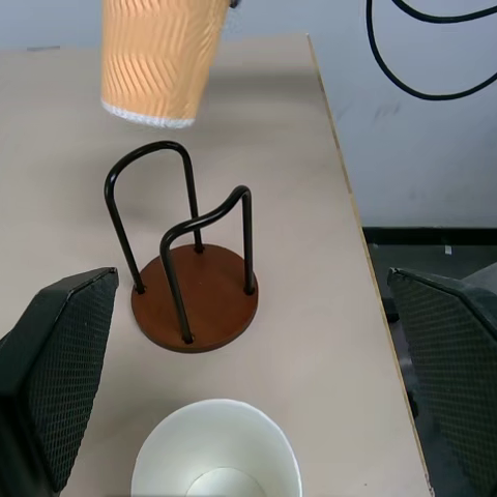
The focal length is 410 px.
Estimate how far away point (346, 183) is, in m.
0.40
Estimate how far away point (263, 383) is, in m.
0.28
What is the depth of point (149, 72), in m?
0.22
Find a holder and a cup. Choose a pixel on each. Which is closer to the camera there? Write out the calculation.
Holder: pixel (216, 282), depth ≈ 32.4 cm
Cup: pixel (214, 447), depth ≈ 21.8 cm
Comparison: 21.8 < 32.4
Answer: cup
